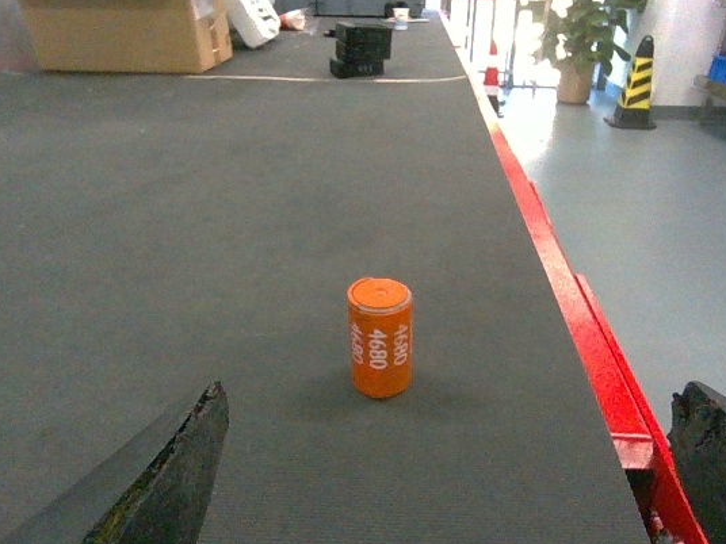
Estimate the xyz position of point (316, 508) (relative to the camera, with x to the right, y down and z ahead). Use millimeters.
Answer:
(-28, 142, 323)

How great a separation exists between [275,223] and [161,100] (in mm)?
742

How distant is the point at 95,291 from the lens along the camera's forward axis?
0.55 meters

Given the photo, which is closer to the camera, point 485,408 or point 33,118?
point 485,408

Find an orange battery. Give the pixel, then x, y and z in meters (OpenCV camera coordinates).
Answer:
(379,338), at (0.012, 0.047, 0.373)

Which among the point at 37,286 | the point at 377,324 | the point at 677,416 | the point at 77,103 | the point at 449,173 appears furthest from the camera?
the point at 77,103

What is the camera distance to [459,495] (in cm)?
32.5

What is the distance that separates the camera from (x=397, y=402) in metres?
0.40

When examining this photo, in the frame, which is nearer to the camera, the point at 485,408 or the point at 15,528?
the point at 15,528

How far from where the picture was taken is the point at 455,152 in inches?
36.00

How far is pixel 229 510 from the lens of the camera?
32.3cm

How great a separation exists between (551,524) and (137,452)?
0.29m

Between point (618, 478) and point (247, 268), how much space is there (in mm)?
401

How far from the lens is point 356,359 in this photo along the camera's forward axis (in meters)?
0.39

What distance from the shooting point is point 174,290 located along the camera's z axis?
544 millimetres

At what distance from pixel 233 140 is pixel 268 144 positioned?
0.237ft

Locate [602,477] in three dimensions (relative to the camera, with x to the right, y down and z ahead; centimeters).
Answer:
(15.1, 13.0, 33.2)

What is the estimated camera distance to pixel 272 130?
1039mm
